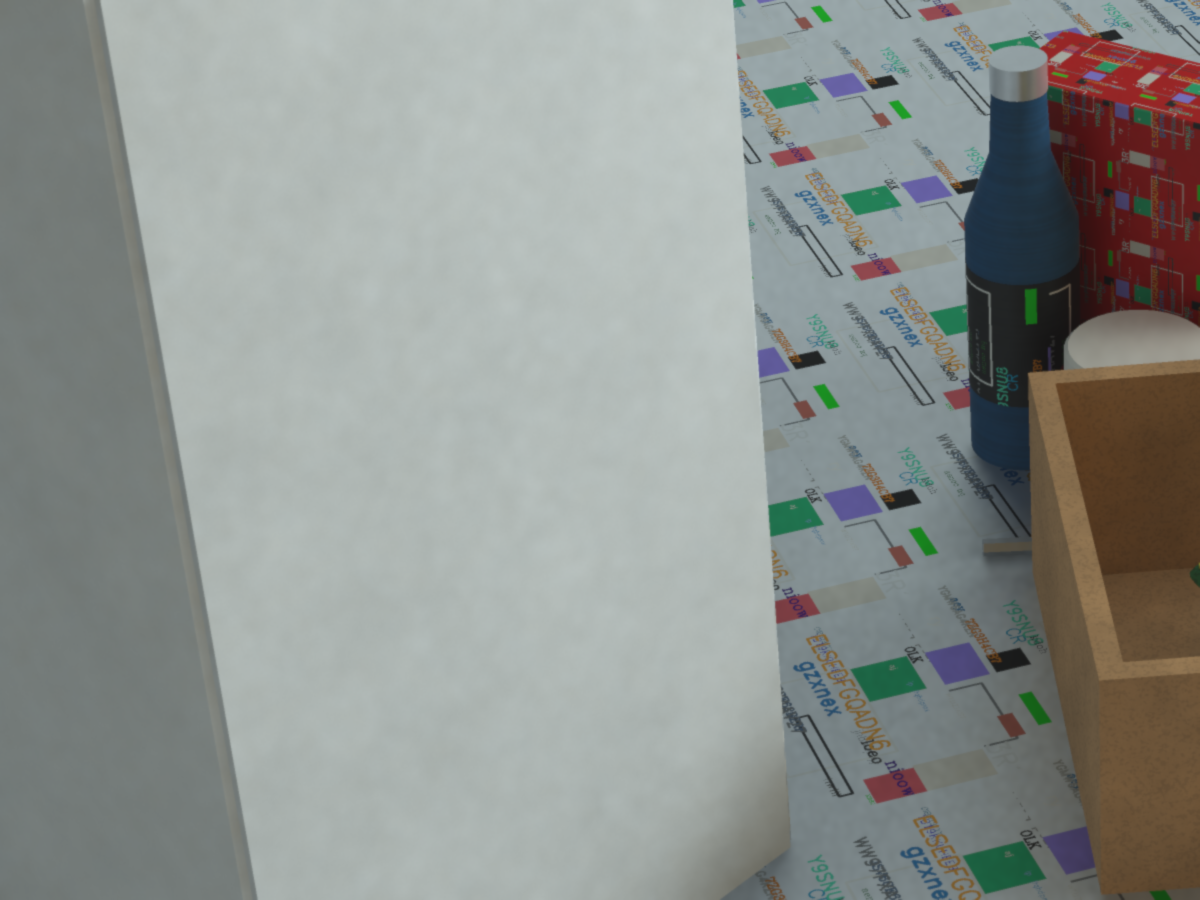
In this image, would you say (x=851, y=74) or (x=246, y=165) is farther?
(x=851, y=74)

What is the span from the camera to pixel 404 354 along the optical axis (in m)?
1.330

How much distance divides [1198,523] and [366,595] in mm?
572

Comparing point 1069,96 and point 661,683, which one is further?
point 1069,96

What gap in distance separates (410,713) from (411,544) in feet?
0.250

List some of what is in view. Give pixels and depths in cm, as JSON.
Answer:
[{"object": "bottle", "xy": [1017, 260], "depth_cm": 181.5}]

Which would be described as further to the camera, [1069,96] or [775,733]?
[1069,96]

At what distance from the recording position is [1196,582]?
1601mm

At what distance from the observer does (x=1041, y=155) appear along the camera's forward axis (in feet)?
5.910

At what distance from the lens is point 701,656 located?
5.020ft

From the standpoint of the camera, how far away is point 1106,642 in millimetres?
1542

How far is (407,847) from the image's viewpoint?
1.428 m

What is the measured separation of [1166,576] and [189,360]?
2.282 ft

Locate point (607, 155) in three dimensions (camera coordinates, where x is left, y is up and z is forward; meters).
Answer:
(-0.003, 0.116, 1.376)

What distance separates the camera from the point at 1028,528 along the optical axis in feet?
6.025

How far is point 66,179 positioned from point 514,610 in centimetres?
30.0

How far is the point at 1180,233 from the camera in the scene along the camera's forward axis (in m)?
1.814

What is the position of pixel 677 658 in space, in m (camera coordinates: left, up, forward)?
(-0.034, -0.090, 1.518)
